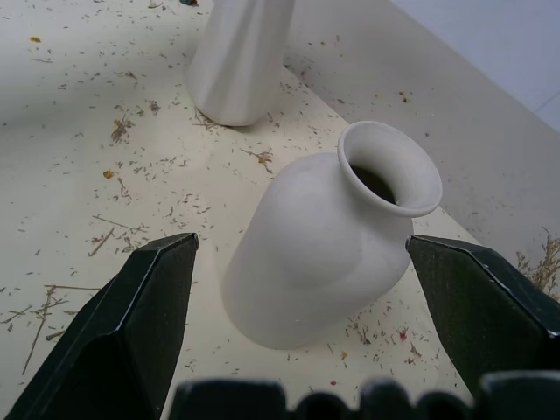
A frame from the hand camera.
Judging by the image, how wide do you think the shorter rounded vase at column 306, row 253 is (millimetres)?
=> I'd say 71 mm.
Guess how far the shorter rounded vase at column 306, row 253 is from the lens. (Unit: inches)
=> Its depth is about 5.4 in.
